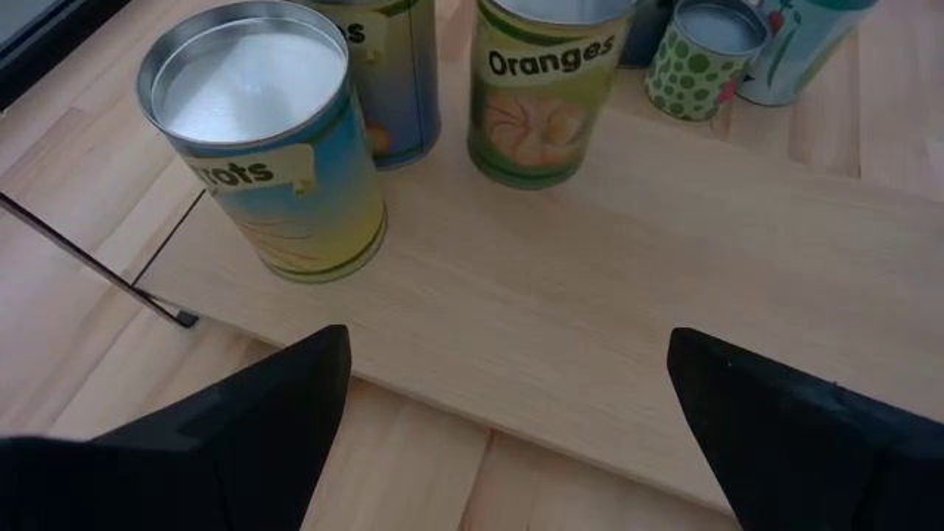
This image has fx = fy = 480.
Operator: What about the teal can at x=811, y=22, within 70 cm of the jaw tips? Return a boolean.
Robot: True
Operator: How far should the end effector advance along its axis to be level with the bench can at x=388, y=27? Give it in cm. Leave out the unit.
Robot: 11.7
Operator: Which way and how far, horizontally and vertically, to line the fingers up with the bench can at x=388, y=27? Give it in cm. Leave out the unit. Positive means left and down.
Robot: (+4.6, -8.2)
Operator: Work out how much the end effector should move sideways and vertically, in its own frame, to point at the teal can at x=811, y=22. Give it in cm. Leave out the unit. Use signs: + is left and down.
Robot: (-20.7, -10.2)
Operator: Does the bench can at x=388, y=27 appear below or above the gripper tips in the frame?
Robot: Above
